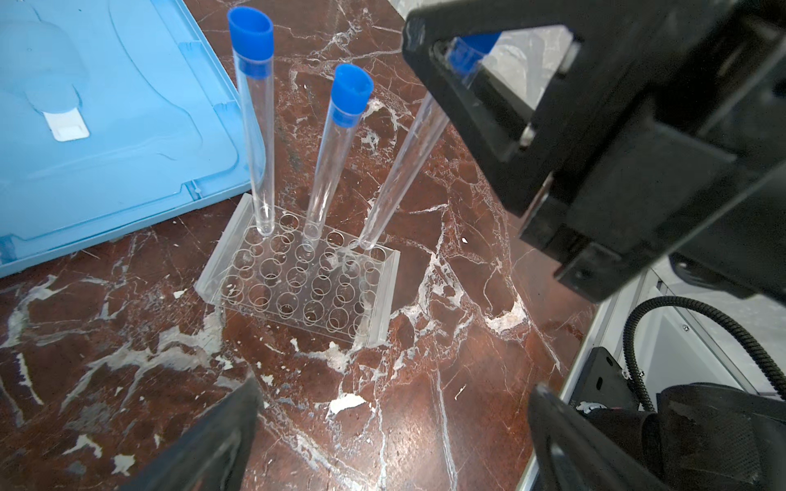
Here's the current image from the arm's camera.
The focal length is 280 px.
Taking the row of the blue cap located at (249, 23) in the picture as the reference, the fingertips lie below it.
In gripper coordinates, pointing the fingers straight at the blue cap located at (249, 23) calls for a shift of 5.2 centimetres to the left and 11.1 centimetres up.
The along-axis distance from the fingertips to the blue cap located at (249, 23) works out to 6.7 centimetres.
